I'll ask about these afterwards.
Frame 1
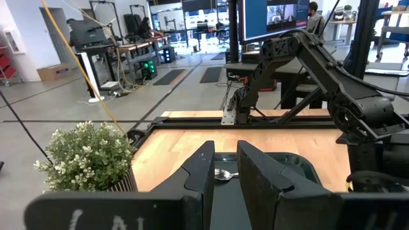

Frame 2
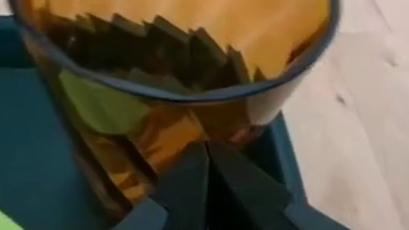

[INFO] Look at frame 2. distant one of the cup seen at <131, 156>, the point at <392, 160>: the point at <392, 160>
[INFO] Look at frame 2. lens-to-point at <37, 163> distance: 0.19m
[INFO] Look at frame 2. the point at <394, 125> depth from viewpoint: 0.24m
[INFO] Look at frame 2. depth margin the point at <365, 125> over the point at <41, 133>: 0.04m
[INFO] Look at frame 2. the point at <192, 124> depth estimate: 0.10m
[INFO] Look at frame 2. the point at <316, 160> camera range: 0.22m
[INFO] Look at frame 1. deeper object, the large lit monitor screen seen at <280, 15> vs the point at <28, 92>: the point at <28, 92>
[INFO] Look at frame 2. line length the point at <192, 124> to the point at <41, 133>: 0.13m
